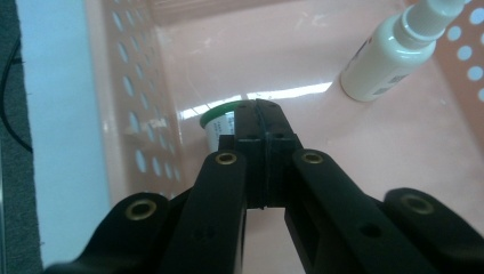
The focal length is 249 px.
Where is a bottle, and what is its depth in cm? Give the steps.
Pixel: (384, 55)
Opposite edges: (384, 20), (421, 64)
Span in the image = √((421 - 384)² + (64 - 20)²) = 57 px
True span ≈ 3.0 cm
Depth = focal length × true span / span in the image = 249 × 3.0 / 57 = 13.1 cm
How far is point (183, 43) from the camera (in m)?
0.179
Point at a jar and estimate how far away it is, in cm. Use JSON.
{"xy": [218, 125], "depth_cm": 12.3}
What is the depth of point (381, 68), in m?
0.135
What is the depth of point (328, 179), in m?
0.070
